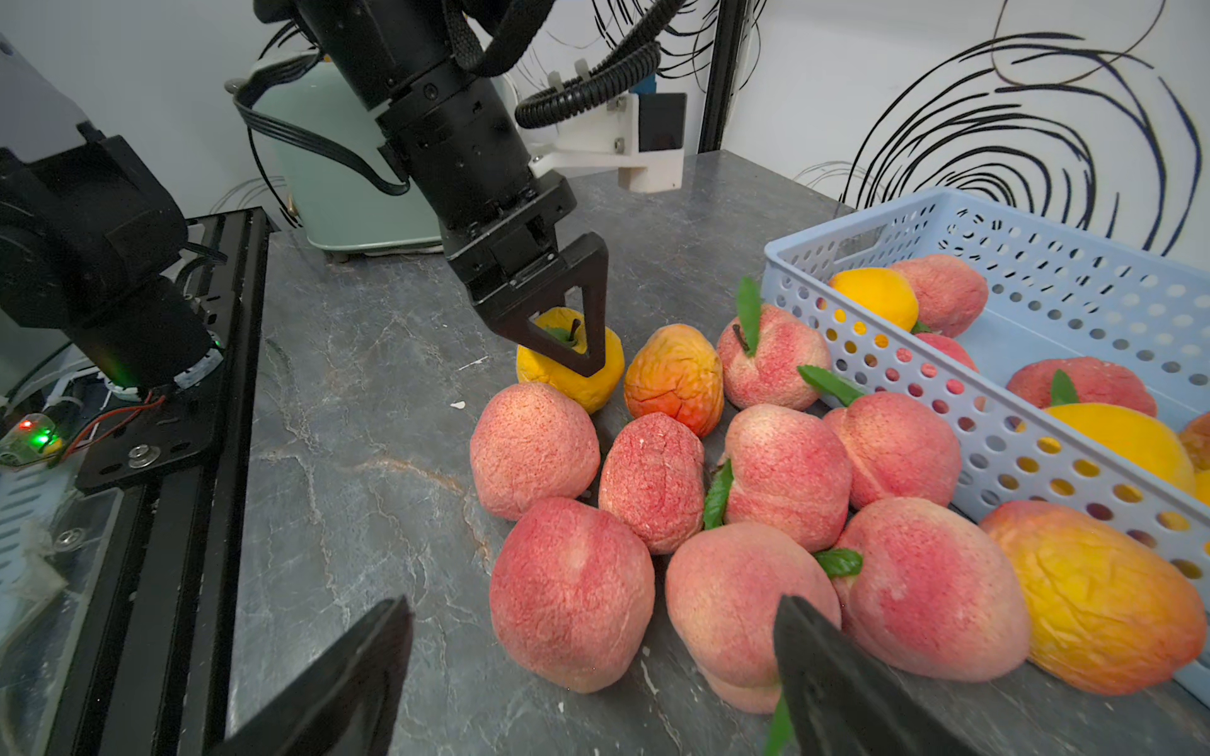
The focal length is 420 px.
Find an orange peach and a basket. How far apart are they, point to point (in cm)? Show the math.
Orange peach: at (573, 573), depth ≈ 16.6 cm
Basket: at (1086, 297), depth ≈ 34.7 cm
Difference in the image plane ≈ 43.4 cm
Depth difference = 34.7 − 16.6 = 18.1 cm
Total distance = √(difference in the image plane² + depth difference²) = √(43.4² + 18.1²) = 47.0 cm
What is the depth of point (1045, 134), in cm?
43.6
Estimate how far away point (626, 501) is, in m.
0.216
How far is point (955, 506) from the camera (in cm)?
26.0
